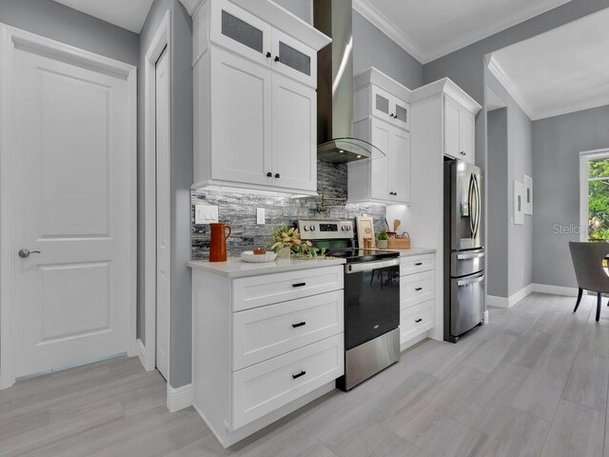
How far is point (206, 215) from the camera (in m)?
2.078
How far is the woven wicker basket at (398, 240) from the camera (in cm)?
318.8
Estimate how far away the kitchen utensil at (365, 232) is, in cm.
319.1
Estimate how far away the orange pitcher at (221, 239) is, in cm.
193.0
